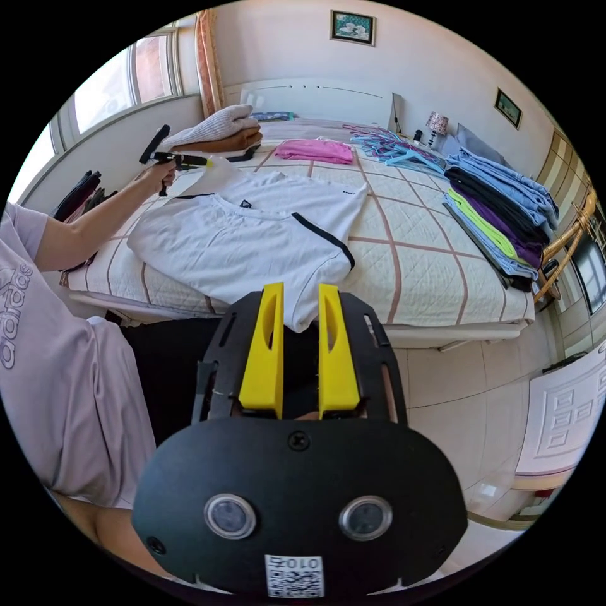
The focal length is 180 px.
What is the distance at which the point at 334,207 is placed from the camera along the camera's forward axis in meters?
0.371

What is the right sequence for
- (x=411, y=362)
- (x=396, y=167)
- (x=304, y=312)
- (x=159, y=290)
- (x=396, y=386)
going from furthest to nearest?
(x=411, y=362) > (x=396, y=167) > (x=159, y=290) > (x=304, y=312) > (x=396, y=386)

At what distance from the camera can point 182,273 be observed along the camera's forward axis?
302mm

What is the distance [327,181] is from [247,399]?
1.872 ft

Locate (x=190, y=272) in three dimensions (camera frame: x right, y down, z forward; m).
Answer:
(-0.219, -0.074, 0.302)

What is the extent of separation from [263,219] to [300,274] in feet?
0.525

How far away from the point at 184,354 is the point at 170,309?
18.1 centimetres

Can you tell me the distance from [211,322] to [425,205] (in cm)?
68.3

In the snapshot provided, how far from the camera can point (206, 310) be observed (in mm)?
354

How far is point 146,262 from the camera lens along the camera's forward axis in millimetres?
305

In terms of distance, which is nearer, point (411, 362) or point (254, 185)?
point (254, 185)

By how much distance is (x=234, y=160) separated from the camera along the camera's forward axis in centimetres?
52.3

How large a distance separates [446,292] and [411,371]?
25.96 inches

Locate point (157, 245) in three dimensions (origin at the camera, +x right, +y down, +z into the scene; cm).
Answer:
(-33.0, -14.8, 30.6)

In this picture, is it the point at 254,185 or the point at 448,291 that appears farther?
the point at 254,185

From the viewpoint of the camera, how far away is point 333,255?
0.932ft

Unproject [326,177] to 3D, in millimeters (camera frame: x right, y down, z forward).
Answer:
(78, -417, 459)

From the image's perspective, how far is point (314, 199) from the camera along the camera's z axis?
15.13 inches

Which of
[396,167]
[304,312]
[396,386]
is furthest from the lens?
[396,167]

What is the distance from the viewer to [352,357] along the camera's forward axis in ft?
0.244

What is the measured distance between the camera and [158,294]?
13.12 inches

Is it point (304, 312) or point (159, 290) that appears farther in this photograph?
point (159, 290)

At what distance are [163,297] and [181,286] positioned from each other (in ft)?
0.249
